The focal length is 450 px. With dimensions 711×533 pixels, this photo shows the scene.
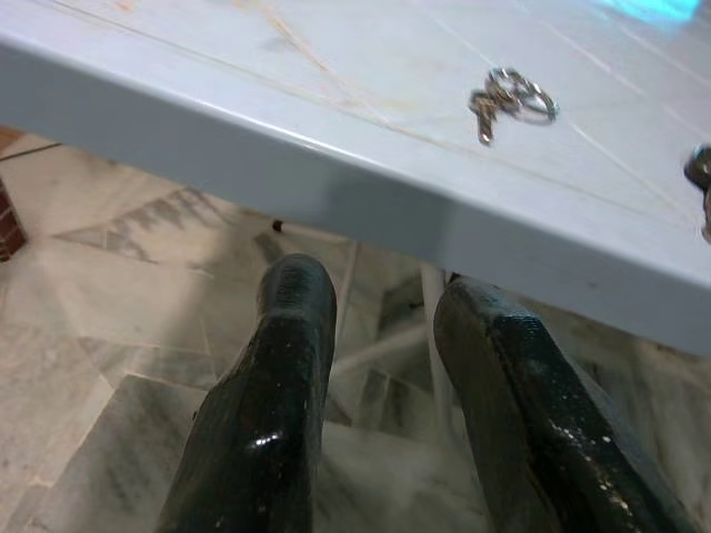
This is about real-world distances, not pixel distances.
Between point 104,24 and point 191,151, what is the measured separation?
2.67 inches

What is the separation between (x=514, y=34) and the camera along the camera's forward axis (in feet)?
1.05

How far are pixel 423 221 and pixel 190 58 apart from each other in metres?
0.12

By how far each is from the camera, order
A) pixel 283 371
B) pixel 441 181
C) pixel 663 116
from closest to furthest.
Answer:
pixel 283 371, pixel 441 181, pixel 663 116

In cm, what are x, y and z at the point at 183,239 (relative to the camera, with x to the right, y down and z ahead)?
(-39.5, -7.1, 101.8)

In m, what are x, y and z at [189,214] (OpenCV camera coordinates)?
(-0.399, -0.132, 1.061)

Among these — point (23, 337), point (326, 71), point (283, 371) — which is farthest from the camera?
point (23, 337)

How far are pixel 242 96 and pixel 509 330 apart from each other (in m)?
0.15

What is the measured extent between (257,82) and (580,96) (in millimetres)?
207

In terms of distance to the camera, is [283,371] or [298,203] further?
[298,203]

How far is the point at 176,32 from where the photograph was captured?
0.643 feet

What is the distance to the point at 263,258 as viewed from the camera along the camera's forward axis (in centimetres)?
105.2

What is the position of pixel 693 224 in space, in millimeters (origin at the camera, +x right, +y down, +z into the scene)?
(166, -23, 221)

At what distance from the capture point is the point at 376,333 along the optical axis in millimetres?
1015

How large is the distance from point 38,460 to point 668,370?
1.43 metres

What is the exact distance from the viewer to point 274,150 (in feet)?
0.57

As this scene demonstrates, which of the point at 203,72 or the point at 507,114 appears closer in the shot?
the point at 203,72

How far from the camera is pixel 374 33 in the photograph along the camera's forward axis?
0.25 meters

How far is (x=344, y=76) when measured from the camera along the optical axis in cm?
21.4

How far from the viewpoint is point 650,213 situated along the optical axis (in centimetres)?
21.6

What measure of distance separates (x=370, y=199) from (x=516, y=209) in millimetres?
61

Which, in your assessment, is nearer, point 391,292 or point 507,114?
point 507,114

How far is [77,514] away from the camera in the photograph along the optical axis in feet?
2.31
